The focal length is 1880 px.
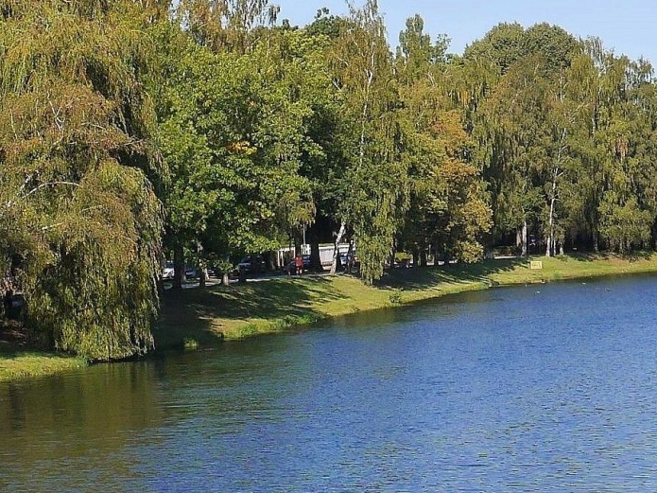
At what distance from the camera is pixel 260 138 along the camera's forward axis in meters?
70.5

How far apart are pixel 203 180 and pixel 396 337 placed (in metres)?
8.45

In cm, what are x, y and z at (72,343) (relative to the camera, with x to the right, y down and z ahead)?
(-717, 274, 5422)

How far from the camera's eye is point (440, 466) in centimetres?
3299

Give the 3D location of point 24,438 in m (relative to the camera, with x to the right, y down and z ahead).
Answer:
(-6.02, 3.82, 38.44)

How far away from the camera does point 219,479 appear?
3219 cm

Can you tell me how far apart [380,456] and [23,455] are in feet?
22.1

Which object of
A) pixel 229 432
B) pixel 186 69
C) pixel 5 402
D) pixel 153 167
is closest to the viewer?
pixel 229 432

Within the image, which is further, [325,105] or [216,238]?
[325,105]

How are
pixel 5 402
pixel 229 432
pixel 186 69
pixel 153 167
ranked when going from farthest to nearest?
pixel 186 69, pixel 153 167, pixel 5 402, pixel 229 432

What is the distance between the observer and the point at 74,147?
173 feet

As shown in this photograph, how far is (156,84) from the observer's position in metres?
62.9

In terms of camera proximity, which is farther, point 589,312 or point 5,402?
point 589,312

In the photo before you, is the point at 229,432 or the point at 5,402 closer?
the point at 229,432

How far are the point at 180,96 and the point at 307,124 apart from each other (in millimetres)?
12803

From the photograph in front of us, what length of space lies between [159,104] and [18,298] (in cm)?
844

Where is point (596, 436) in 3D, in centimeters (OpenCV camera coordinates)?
(520, 369, 3620)

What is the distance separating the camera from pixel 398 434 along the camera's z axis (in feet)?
123

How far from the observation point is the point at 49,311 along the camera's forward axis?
5373 cm

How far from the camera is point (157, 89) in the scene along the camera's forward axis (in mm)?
63087

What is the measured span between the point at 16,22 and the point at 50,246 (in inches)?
298

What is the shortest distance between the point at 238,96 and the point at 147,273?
57.4 feet

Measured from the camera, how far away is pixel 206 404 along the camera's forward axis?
1718 inches
